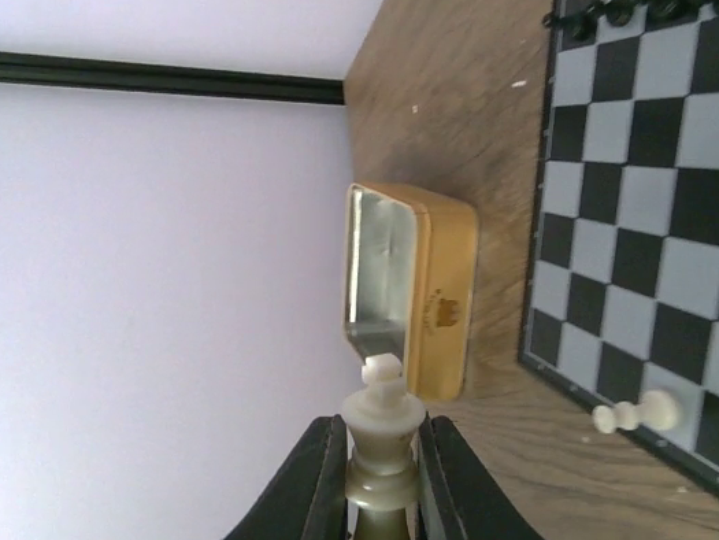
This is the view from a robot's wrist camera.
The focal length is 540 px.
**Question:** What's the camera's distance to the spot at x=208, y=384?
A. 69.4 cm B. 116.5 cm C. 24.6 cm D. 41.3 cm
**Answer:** A. 69.4 cm

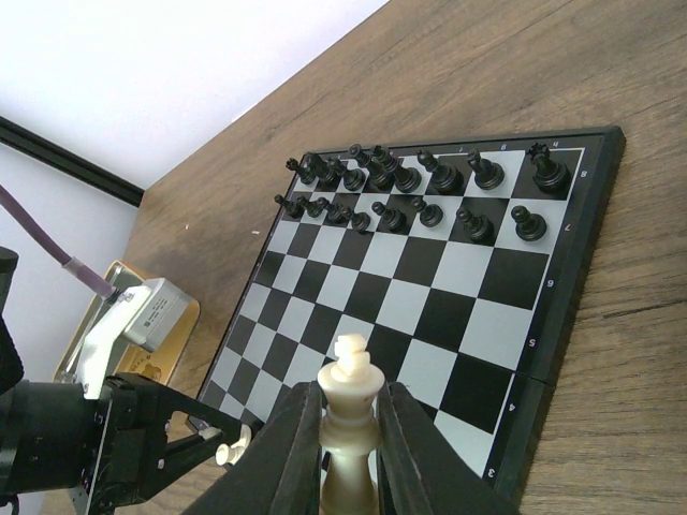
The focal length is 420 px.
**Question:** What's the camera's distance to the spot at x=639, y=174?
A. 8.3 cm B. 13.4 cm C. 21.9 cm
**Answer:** C. 21.9 cm

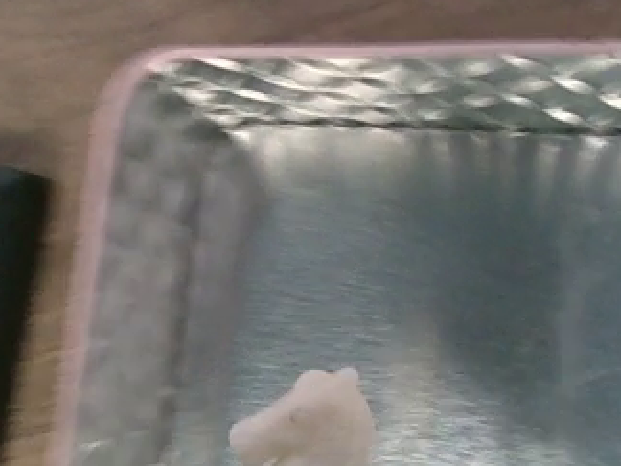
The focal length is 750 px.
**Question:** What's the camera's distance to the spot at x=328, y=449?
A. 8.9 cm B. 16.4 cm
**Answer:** A. 8.9 cm

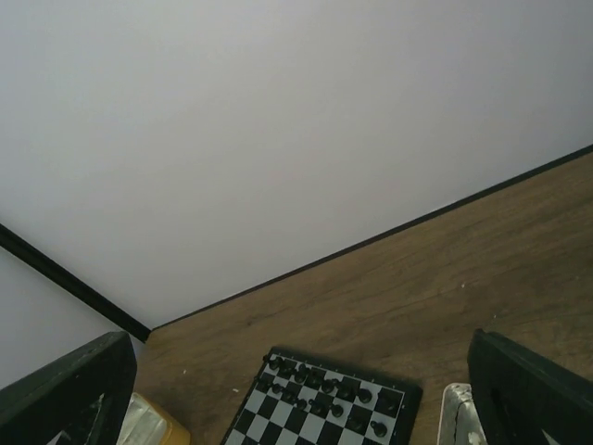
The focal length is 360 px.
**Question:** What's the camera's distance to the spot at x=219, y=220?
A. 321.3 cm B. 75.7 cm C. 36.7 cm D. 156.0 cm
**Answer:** B. 75.7 cm

